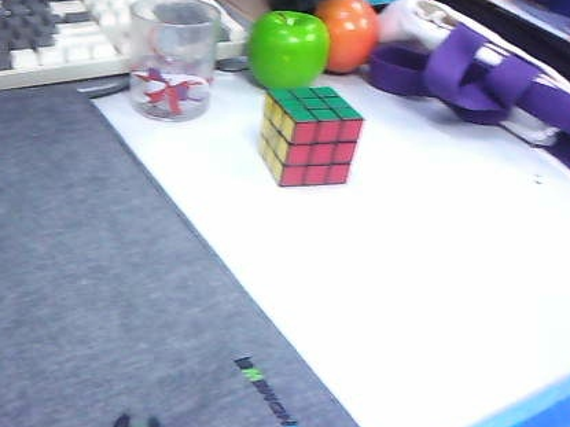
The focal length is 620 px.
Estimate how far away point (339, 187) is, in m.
0.478
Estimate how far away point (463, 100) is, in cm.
55.4
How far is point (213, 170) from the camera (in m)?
0.485
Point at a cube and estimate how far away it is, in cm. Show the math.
Pixel: (311, 132)
Endpoints: (261, 136), (359, 136)
Span in the image = 359 - 261 = 98 px
Physical span ~ 7.5 cm
Depth = focal length * physical span / span in the image = 620 * 7.5 / 98 = 47.4 cm
